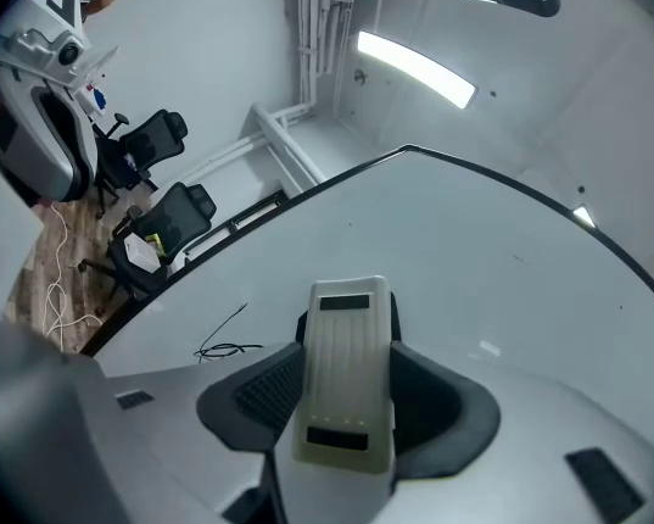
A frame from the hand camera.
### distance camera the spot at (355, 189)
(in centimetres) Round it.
I'd say 25 cm.

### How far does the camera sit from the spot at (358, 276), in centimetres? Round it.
Somewhere near 16 cm.

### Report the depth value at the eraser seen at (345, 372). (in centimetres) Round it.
Maybe 9 cm.

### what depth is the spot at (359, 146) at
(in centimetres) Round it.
Its depth is about 228 cm.

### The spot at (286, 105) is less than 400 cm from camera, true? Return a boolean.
true

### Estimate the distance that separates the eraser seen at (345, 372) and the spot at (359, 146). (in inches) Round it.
It comes to 110 in.

